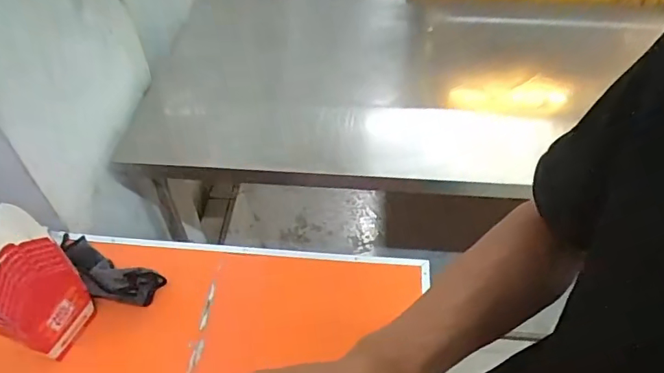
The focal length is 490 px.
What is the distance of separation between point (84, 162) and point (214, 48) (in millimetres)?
414

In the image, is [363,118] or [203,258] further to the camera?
[363,118]

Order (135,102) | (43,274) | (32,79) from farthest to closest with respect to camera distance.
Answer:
(135,102)
(32,79)
(43,274)

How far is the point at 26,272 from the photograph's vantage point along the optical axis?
573 millimetres

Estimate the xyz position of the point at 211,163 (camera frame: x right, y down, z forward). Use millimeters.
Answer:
(-233, -42, 948)

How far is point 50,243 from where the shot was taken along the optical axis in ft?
1.972

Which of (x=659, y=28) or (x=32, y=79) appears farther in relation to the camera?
(x=659, y=28)

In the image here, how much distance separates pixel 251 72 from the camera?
1185 millimetres

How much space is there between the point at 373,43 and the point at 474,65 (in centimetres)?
32.3

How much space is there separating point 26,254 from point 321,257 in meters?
0.432

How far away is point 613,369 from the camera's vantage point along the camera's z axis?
1.267 feet

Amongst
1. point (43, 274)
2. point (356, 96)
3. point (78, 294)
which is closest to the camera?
point (43, 274)

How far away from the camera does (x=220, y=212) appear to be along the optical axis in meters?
1.808

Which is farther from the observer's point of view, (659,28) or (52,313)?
(659,28)

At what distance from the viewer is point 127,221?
985 mm

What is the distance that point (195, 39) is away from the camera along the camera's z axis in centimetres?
115.3

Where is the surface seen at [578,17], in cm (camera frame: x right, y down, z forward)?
(66.0, -45.0, 136.2)

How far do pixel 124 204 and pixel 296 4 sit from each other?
2.114ft

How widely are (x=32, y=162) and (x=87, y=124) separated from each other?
0.186 m

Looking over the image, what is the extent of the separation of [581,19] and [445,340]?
50.86 inches

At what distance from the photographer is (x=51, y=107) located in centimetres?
84.3

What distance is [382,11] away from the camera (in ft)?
4.374

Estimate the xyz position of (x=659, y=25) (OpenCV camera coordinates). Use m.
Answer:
(0.853, -0.416, 1.325)
